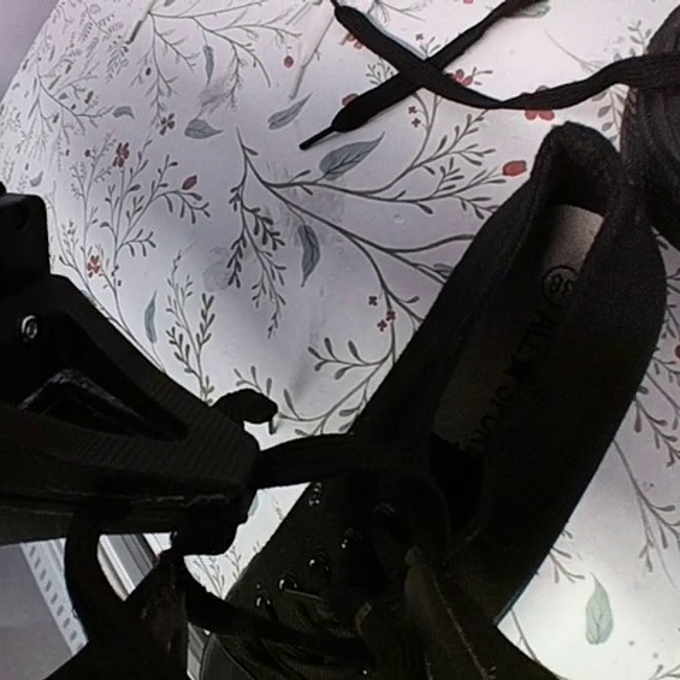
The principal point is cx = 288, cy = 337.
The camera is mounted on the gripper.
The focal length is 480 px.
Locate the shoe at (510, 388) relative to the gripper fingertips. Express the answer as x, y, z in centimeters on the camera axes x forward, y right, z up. (1.5, 5.3, 4.0)
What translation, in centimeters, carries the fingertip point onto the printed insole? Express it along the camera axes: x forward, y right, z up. (1.9, 4.2, 3.3)
